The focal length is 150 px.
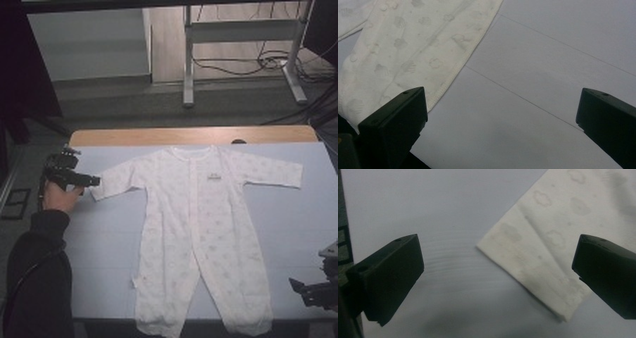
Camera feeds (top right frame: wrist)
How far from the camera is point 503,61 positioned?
7.34 inches

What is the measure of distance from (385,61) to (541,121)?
0.193 metres

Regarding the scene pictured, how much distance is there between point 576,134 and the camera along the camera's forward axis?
0.512ft

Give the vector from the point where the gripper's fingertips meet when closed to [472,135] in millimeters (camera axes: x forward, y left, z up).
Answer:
(45, 23, -45)

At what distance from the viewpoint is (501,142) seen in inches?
6.06

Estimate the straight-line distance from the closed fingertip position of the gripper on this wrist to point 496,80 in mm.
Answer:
66

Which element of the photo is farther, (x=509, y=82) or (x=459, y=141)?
(x=509, y=82)

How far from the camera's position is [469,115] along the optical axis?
0.164 meters

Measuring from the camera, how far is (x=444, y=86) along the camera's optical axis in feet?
0.568

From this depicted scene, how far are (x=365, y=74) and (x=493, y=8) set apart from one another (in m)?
0.182

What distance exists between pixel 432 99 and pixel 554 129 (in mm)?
133

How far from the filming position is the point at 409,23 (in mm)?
205

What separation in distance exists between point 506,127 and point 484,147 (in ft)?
0.099

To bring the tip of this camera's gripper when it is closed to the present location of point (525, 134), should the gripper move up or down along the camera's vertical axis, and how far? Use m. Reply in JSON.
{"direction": "down", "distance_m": 0.045}

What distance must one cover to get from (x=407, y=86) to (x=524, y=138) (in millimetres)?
140

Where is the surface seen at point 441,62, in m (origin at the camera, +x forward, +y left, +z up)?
(0.184, 0.054, 0.026)

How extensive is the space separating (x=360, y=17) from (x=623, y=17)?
357mm

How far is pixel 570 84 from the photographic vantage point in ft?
0.574

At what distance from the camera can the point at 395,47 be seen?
7.53 inches

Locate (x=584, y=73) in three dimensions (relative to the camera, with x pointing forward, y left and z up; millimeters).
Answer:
(180, -116, 13)

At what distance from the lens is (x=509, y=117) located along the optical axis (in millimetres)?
163

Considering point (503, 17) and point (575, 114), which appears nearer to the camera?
point (575, 114)

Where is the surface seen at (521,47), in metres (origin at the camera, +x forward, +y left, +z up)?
(0.193, -0.044, 0.046)

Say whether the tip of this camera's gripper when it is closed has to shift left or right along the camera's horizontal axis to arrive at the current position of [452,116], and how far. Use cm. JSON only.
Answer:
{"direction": "left", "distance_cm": 4.5}

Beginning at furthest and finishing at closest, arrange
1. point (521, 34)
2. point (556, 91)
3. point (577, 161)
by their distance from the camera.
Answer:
point (521, 34) → point (556, 91) → point (577, 161)

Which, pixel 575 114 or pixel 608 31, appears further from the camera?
pixel 608 31

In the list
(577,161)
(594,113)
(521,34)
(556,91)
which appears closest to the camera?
(594,113)
